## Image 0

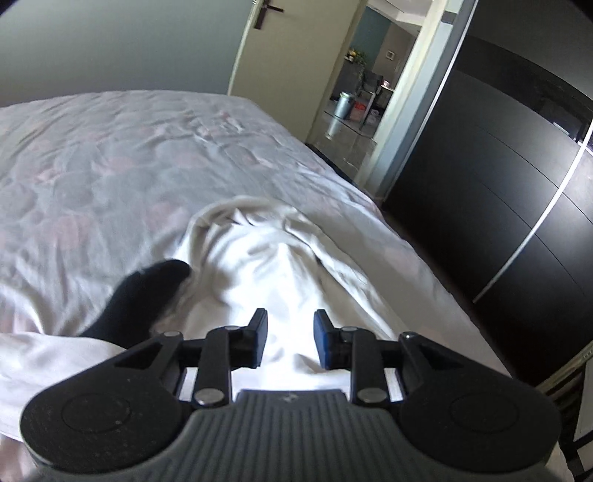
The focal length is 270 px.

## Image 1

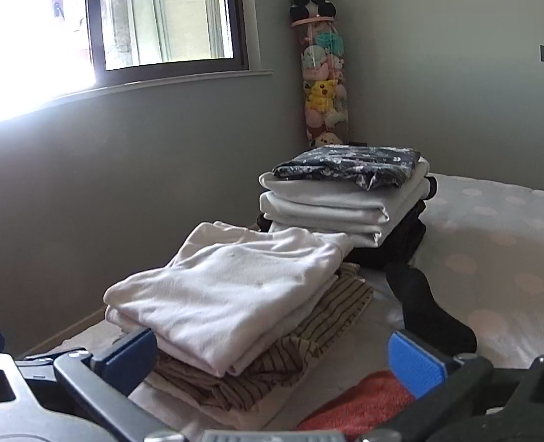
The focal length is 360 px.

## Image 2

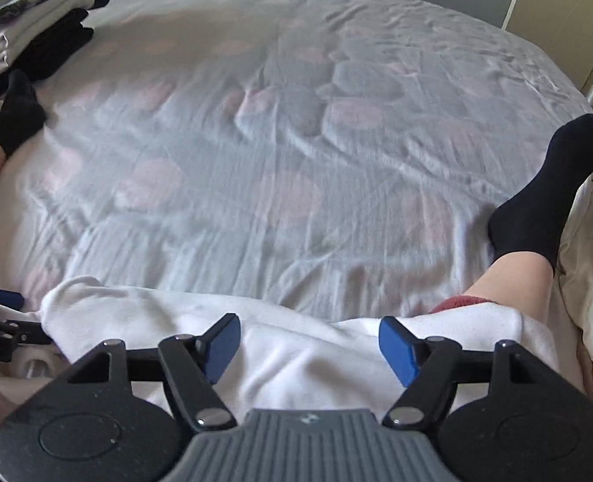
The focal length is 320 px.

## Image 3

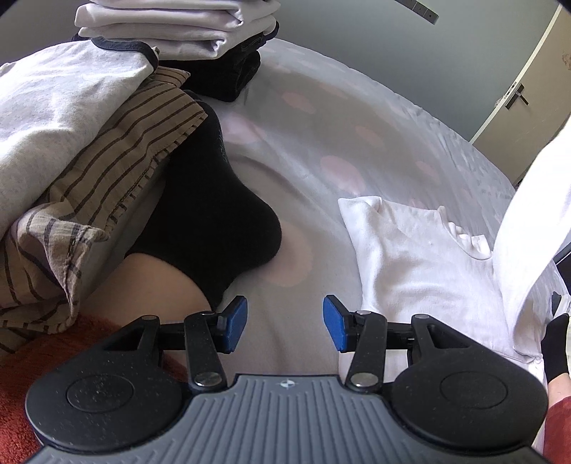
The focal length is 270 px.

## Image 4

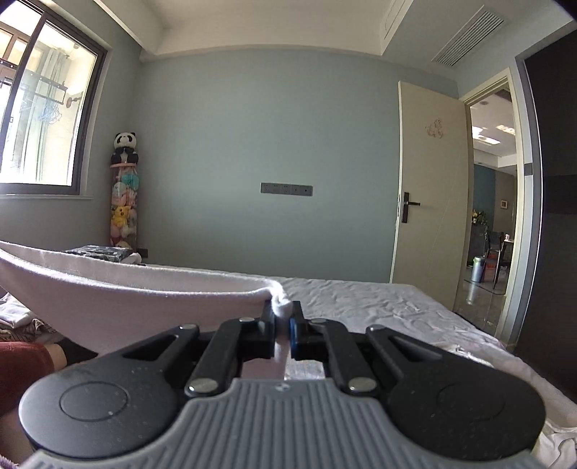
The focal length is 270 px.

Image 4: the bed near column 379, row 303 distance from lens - 116.9 centimeters
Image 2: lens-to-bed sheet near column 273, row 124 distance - 39.8 centimeters
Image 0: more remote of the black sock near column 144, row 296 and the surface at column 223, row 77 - The surface at column 223, row 77
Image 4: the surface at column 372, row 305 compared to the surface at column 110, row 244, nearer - The surface at column 372, row 305
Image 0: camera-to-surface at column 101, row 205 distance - 35.5 centimeters
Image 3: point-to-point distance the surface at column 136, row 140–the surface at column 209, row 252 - 9.9 centimeters
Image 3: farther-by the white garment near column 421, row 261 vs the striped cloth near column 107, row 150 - 17.4 centimeters
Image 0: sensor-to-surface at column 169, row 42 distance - 124.4 centimeters
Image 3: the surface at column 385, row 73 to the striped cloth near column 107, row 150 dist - 192.6 centimeters
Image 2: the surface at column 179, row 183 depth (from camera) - 33.3 centimeters
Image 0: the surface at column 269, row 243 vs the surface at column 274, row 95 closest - The surface at column 269, row 243
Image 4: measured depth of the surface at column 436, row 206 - 212.1 centimeters
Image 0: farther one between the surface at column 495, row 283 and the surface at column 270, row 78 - The surface at column 270, row 78
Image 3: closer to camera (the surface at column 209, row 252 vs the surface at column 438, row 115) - The surface at column 209, row 252
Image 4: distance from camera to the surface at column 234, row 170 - 230.4 centimeters
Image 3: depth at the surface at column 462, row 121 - 159.6 centimeters
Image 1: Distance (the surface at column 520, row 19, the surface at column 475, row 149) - 82.4 centimeters
